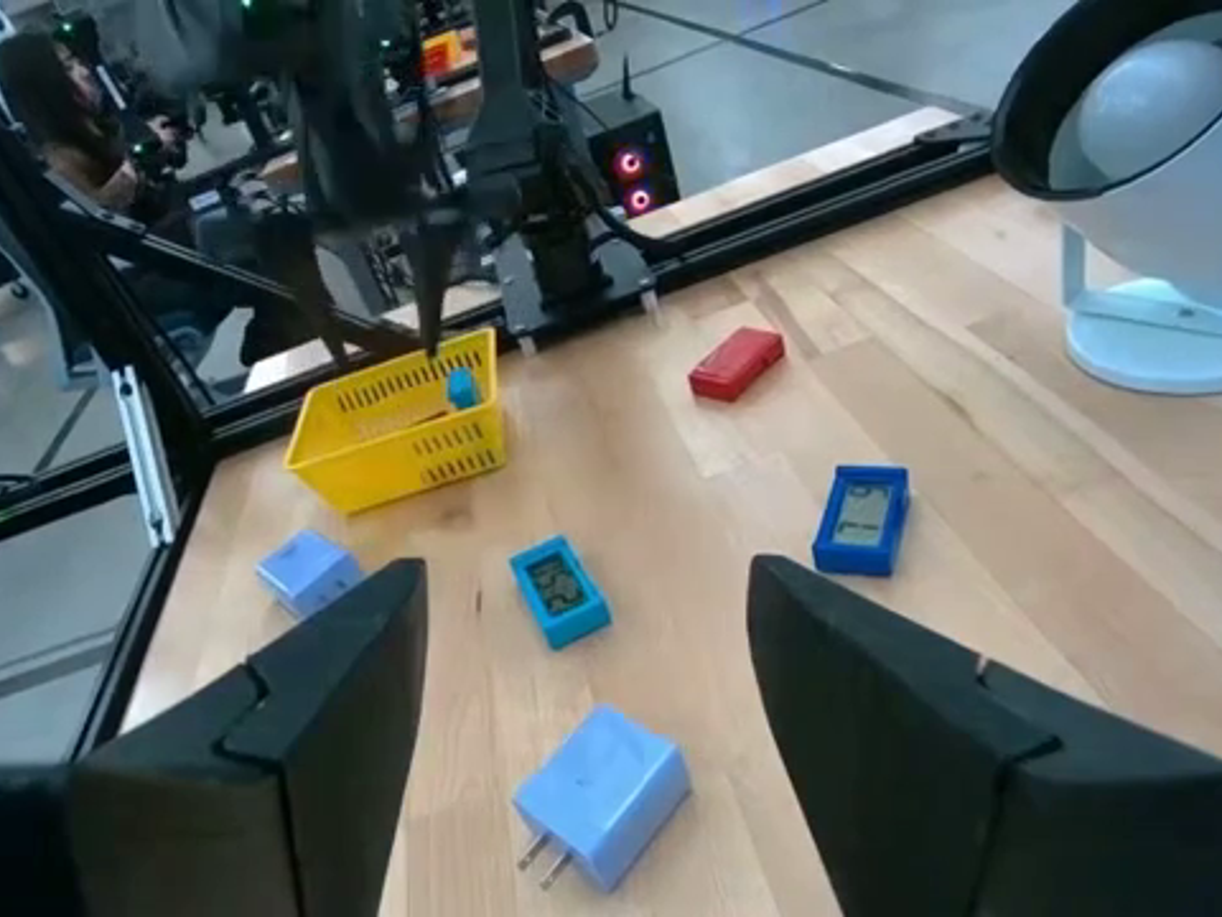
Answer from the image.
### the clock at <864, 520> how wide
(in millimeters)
It's about 36 mm across.

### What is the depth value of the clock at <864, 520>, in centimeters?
Close to 39.9 cm.

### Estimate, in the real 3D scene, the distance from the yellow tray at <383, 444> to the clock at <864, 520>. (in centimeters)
Somewhere around 29.6 cm.

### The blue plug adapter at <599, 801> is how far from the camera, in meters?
It's about 0.312 m away.

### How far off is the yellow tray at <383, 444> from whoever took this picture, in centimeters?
Estimated at 54.2 cm.

